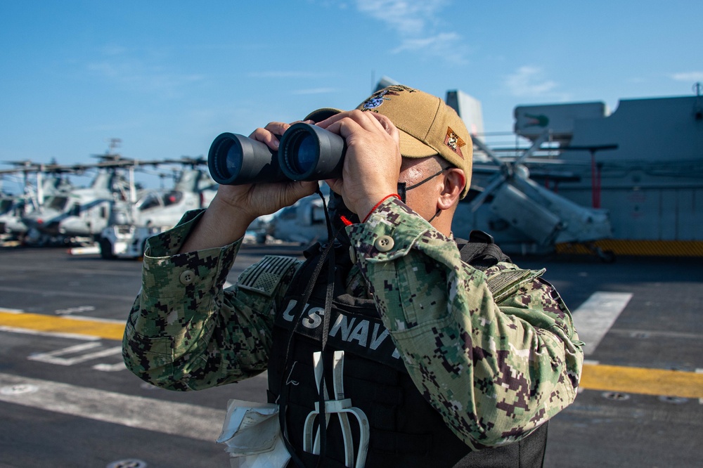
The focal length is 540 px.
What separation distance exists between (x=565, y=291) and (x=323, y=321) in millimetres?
10747

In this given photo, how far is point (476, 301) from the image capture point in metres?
1.11

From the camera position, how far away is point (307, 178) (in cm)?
124

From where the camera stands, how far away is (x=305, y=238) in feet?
71.2

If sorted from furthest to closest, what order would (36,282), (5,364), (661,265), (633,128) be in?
1. (633,128)
2. (661,265)
3. (36,282)
4. (5,364)

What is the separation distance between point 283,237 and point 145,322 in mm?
21401

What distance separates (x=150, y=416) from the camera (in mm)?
4668

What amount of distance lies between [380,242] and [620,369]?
5.69 meters

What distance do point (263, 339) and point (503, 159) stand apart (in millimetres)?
20596

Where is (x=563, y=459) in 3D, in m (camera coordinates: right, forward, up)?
(1.50, 3.79, -1.60)

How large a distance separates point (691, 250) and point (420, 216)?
75.1ft

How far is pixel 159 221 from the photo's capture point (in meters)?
26.3

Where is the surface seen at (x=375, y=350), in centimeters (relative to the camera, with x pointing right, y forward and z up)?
(6, 139, -30)

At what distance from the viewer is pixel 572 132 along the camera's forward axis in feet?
81.0

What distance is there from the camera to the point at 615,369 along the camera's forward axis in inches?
231

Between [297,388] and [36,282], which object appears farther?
[36,282]

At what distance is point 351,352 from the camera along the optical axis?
1.43 m

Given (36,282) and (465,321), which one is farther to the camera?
(36,282)

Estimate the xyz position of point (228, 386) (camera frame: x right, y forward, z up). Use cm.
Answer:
(-127, 554, -157)

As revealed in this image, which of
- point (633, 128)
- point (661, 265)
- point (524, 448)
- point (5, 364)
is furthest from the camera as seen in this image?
point (633, 128)

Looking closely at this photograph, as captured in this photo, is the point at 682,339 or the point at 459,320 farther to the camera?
the point at 682,339

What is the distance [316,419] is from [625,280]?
13.7 m

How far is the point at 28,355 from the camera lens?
263 inches
